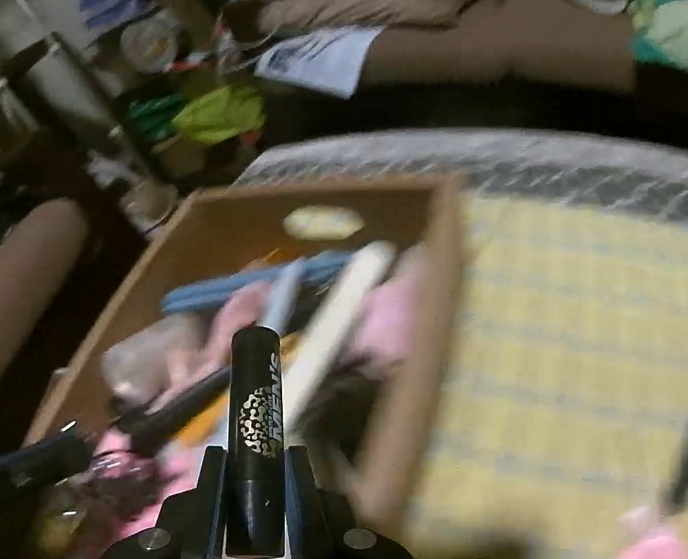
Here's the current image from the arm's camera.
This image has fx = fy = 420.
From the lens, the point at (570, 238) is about 32.5 cm away.
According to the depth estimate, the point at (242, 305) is 28.9 cm from the camera.
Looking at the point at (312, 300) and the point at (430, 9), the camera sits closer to the point at (312, 300).
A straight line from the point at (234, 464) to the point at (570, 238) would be 32.5 cm long.
